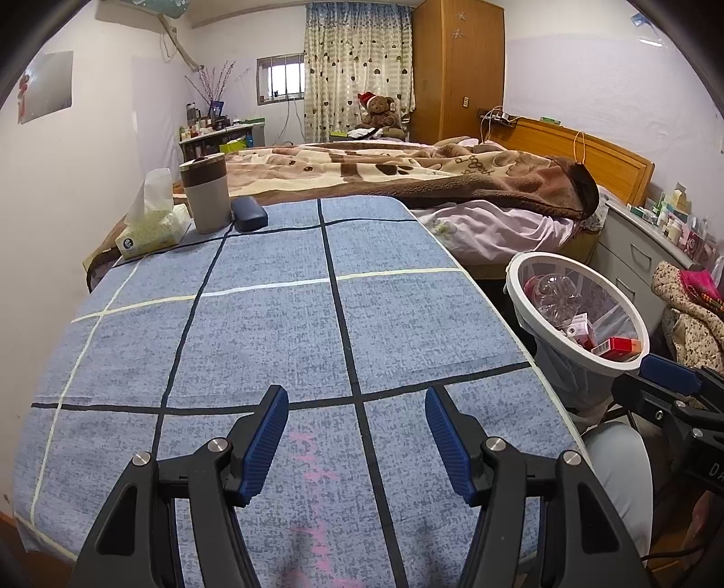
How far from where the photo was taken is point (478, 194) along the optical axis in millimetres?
672

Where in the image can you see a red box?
(618, 345)

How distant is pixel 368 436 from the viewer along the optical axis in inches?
6.88

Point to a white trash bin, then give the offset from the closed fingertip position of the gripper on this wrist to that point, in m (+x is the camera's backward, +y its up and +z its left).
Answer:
(513, 289), offset (-0.164, 0.068, -0.184)

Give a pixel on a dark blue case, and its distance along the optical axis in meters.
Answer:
(249, 214), 0.424 meters

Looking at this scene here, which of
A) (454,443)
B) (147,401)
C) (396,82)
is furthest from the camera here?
(396,82)

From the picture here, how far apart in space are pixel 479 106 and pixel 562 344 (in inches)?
88.02

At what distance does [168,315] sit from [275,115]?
2733 millimetres

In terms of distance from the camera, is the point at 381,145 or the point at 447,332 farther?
the point at 381,145

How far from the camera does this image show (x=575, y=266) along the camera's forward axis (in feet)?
1.154

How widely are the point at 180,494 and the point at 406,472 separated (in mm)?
136

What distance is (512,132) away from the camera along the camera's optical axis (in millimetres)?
1411

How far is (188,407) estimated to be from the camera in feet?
0.601

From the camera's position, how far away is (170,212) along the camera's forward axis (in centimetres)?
38.9

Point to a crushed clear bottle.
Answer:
(552, 294)

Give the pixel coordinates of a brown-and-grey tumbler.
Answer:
[205,194]

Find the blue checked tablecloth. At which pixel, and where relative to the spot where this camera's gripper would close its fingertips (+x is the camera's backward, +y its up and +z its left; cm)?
(272,325), offset (-12.5, 2.7, 8.2)

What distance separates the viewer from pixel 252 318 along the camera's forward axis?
0.857ft

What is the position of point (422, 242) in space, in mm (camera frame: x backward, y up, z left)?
(-378, 106, -90)

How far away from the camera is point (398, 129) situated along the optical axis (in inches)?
84.92

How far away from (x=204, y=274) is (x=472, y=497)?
37.1cm

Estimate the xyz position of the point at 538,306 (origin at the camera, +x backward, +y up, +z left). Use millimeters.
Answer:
(-263, 12, -199)
